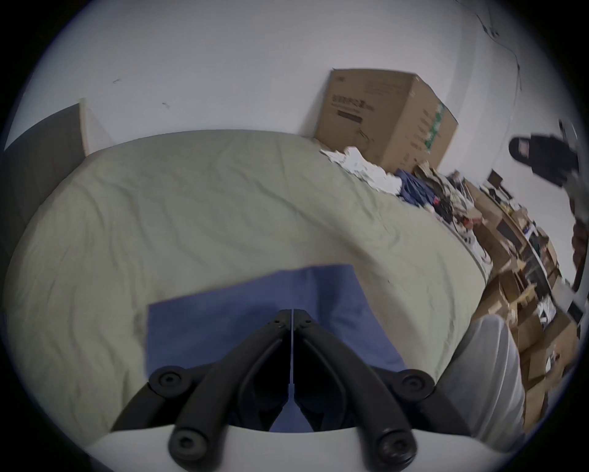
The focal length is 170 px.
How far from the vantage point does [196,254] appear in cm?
22.0

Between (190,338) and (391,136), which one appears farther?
(391,136)

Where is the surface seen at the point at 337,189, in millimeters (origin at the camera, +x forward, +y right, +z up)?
(467, 121, 132)

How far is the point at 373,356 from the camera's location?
16.2cm

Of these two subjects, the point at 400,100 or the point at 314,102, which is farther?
the point at 314,102

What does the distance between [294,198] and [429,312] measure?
1.165 ft

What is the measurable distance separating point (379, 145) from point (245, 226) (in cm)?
64.4

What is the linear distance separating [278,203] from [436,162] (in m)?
0.975

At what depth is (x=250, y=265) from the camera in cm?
23.0

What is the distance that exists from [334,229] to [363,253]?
0.071 meters

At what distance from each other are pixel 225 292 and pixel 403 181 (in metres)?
0.691

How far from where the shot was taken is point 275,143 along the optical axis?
0.692 meters

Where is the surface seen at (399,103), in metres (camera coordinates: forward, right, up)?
(0.456, 0.399, 0.509)

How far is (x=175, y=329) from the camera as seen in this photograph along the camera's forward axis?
0.468 feet

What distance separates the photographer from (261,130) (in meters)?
0.909

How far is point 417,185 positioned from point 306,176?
555 millimetres

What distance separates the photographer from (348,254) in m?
0.288

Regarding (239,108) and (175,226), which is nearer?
(175,226)

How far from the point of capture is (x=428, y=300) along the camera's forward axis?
0.813 ft

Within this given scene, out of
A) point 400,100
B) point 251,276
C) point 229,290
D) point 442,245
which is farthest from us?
point 400,100

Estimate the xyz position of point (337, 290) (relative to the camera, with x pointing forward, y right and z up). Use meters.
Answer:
(0.227, 0.059, -0.073)

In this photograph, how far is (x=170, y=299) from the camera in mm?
164

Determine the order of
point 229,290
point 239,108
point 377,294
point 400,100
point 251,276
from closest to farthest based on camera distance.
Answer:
point 229,290 < point 251,276 < point 377,294 < point 400,100 < point 239,108
